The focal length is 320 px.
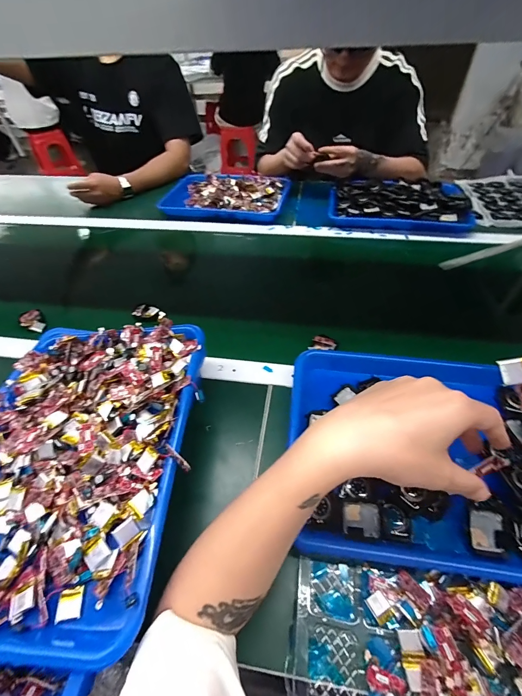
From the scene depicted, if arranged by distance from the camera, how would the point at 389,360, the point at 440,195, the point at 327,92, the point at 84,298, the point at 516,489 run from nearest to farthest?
the point at 516,489 → the point at 389,360 → the point at 440,195 → the point at 327,92 → the point at 84,298

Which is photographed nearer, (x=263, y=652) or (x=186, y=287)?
(x=263, y=652)

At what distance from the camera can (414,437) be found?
19.9 centimetres

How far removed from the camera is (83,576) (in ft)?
0.876

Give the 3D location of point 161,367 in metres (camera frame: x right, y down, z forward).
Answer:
(-0.122, 0.024, 0.387)

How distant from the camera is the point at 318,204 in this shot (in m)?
0.812

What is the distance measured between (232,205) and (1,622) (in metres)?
0.839

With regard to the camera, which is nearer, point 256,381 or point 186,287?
point 256,381

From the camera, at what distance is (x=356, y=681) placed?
0.268 meters

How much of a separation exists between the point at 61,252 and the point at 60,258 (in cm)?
2.6

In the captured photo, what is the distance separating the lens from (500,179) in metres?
0.811

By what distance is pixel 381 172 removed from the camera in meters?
0.839

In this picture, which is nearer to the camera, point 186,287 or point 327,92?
point 327,92

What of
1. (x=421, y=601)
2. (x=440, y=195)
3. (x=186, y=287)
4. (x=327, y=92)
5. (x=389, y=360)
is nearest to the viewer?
(x=421, y=601)

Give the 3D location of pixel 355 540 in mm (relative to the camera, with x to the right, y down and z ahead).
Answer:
(95, 195, 319)

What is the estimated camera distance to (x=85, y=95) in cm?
100.8

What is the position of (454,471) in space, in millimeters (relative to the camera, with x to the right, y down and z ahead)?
(129, 82, 210)

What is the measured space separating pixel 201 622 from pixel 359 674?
158 millimetres

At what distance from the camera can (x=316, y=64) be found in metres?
0.873

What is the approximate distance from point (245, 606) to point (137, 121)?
1.282 m

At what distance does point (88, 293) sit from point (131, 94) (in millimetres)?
755

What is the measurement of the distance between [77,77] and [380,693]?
1491 millimetres

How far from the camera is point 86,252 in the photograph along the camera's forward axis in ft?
4.220
